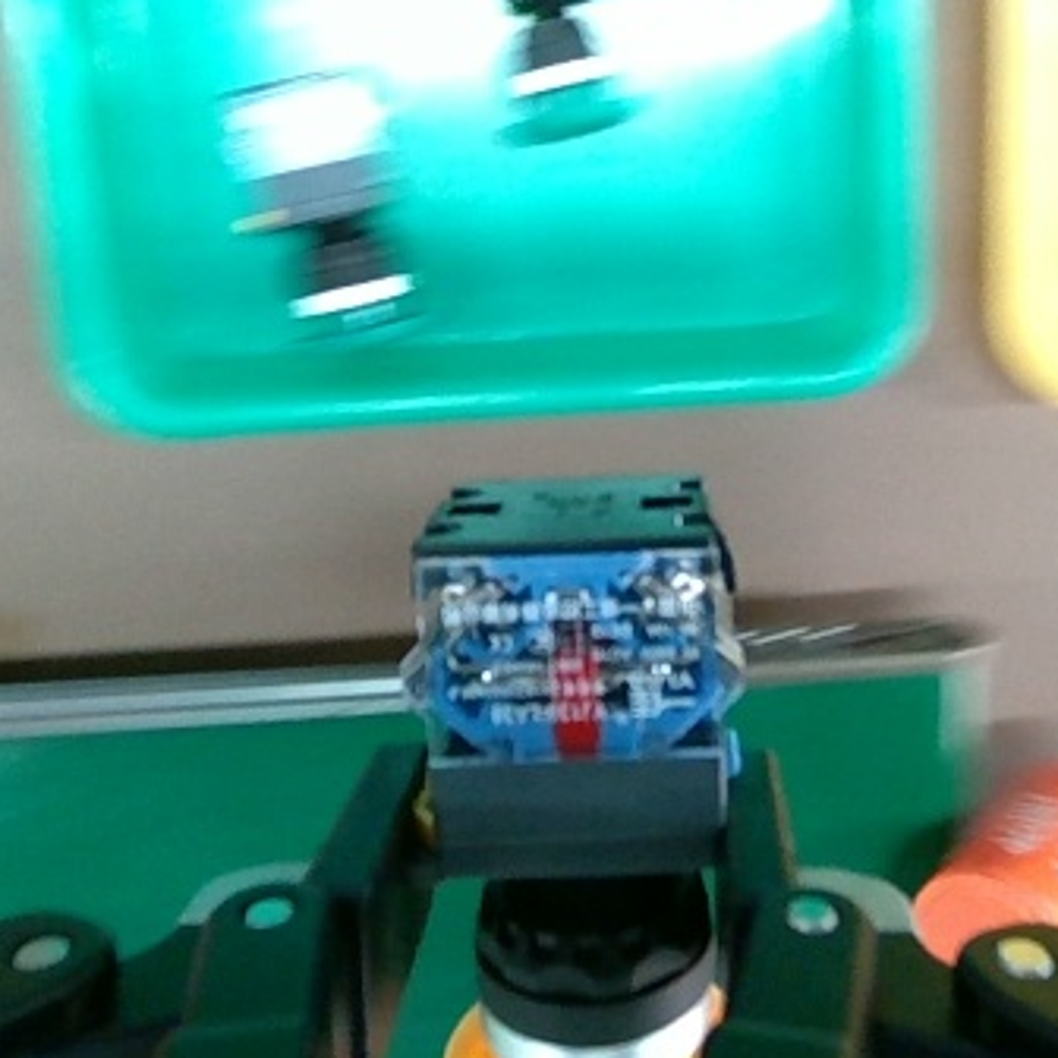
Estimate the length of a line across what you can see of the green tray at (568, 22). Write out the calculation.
True span ≈ 25.8 cm
Edge pixels: (4, 27), (920, 20)
Span in the image = √((920 - 4)² + (27 - 20)²) = 916 px
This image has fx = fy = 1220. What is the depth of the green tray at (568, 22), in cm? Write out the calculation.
Distance from the camera = focal length · true span / span in the image = 1220 · 25.8 / 916 = 34.4 cm
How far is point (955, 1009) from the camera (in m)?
0.109
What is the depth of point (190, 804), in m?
0.331
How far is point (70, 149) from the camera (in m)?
0.339
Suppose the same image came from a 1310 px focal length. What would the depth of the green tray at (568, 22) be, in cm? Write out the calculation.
Distance from the camera = focal length · true span / span in the image = 1310 · 25.8 / 916 = 36.9 cm
